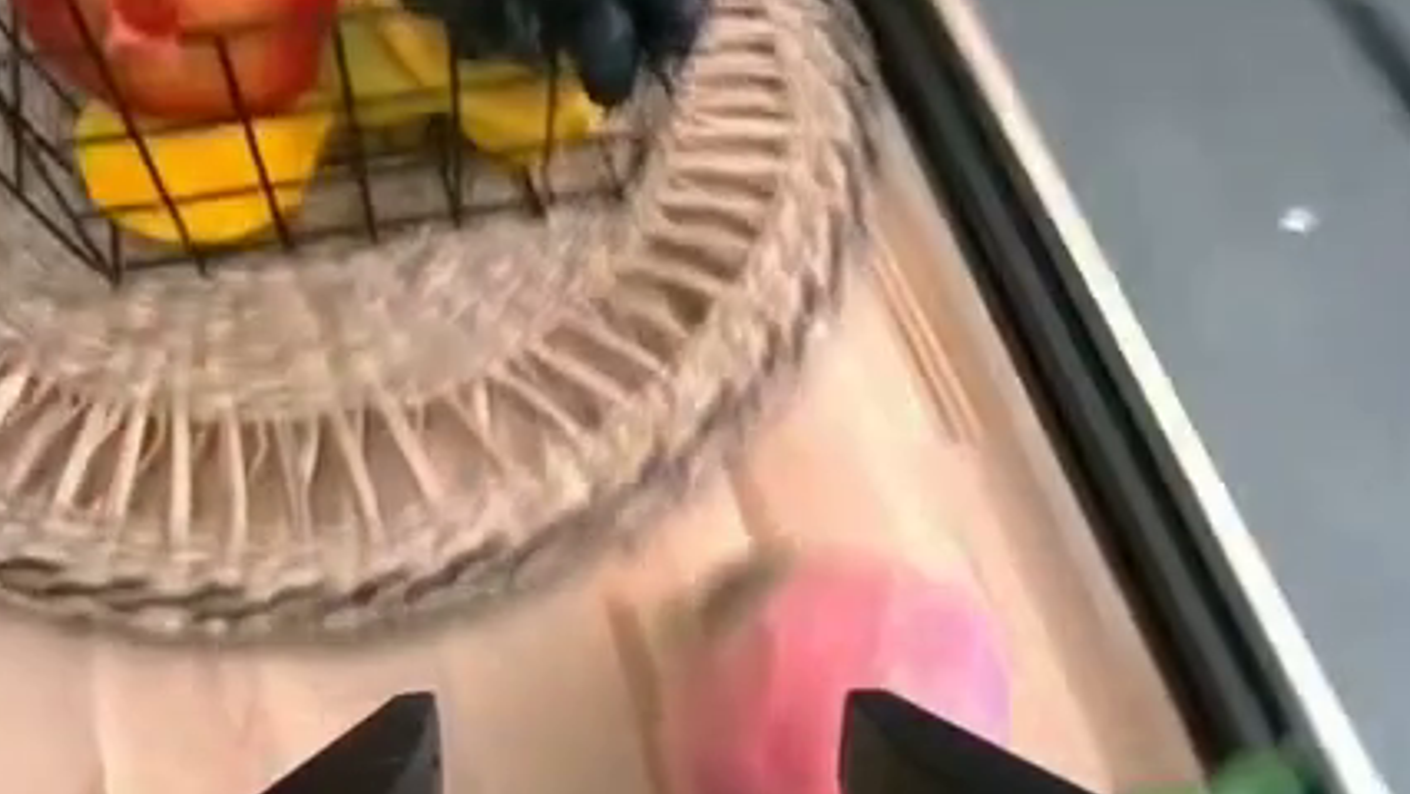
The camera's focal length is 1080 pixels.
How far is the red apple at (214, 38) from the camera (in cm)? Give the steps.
Physical span ≈ 6.3 cm
Edge pixels: (31, 38), (326, 38)
Span in the image = 326 - 31 = 295 px
Distance from the camera = focal length · physical span / span in the image = 1080 · 6.3 / 295 = 23.1 cm
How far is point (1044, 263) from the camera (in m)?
0.32
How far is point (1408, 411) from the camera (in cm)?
130.0
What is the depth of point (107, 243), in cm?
31.9
